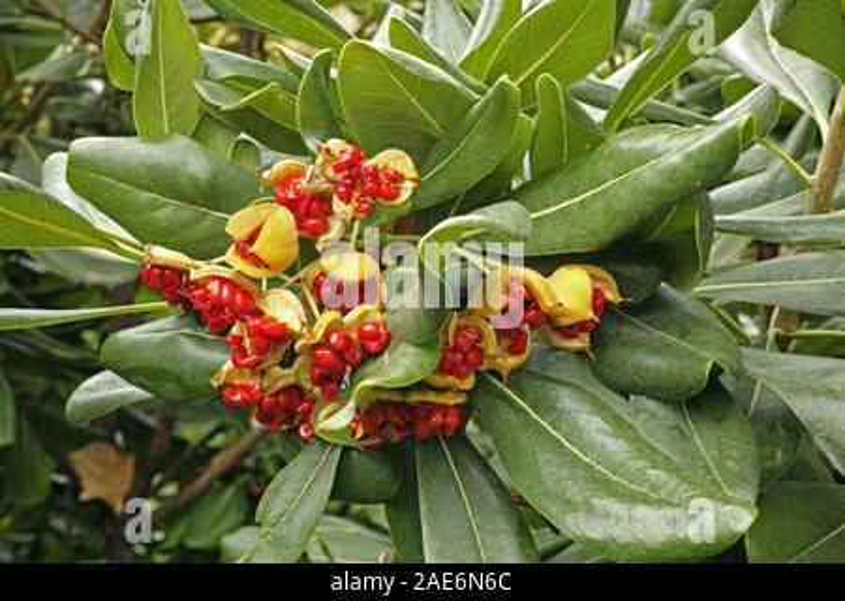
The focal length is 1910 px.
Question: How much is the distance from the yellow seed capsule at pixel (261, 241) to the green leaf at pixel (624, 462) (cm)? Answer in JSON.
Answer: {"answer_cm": 8.2}

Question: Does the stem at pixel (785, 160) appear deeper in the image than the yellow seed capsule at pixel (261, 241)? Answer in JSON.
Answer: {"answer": true}

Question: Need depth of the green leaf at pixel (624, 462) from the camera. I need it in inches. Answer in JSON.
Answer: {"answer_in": 14.2}

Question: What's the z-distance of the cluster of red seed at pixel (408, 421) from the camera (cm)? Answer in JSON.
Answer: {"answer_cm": 38.4}

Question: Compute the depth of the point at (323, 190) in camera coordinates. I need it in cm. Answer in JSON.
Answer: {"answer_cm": 37.5}

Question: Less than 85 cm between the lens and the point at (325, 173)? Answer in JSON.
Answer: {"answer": true}

